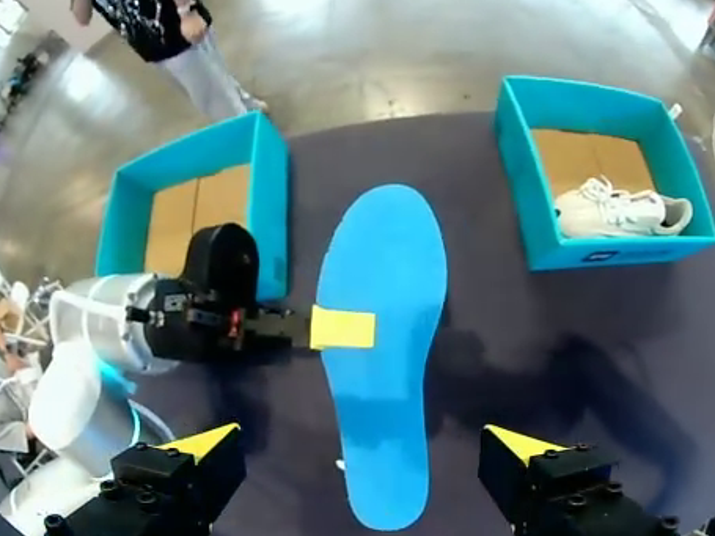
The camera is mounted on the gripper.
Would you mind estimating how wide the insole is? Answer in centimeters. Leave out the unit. 7.0
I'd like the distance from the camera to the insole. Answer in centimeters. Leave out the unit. 22.1
